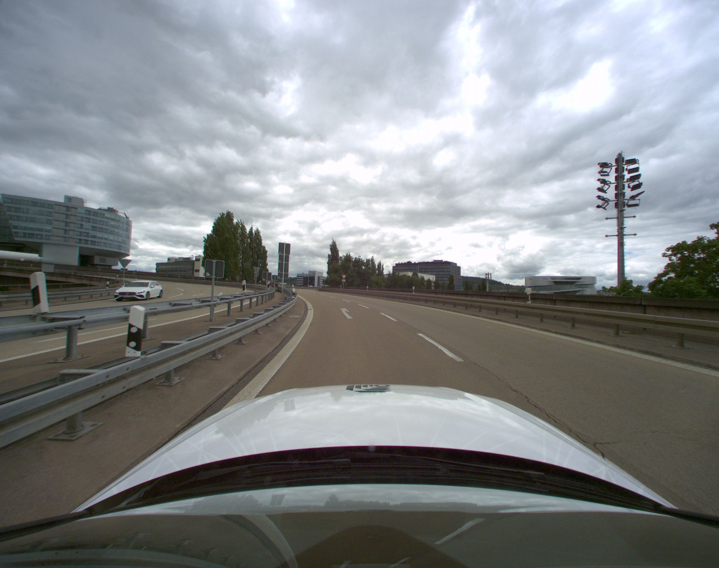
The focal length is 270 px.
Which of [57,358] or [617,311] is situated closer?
[57,358]

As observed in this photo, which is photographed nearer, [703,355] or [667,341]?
[703,355]

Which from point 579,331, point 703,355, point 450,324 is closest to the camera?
point 703,355

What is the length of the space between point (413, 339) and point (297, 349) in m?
3.07

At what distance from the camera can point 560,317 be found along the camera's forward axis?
10171 mm

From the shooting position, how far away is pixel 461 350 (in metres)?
6.12

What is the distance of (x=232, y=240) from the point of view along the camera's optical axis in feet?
186

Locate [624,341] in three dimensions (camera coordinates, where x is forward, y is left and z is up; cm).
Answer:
(641, -620, -139)

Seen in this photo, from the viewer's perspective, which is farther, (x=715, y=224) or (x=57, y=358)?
(x=715, y=224)

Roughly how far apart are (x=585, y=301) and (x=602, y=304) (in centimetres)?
58

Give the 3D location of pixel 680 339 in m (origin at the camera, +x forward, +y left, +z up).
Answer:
(5.85, -6.87, -1.22)

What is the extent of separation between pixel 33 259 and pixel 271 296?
93.5 meters

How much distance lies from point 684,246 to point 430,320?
51.1 feet

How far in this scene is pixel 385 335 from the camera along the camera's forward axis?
813 centimetres

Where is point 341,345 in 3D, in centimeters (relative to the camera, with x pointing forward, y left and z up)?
(702, 59, -161)

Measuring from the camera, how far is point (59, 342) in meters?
5.51

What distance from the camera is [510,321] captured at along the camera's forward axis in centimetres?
1022

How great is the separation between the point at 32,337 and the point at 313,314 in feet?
34.8

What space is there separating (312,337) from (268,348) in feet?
5.93

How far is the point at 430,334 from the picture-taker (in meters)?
8.02

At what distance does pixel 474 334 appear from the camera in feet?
26.1

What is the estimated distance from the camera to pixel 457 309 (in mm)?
15413

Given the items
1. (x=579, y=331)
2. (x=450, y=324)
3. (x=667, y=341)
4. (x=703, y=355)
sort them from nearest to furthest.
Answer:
(x=703, y=355) → (x=667, y=341) → (x=579, y=331) → (x=450, y=324)
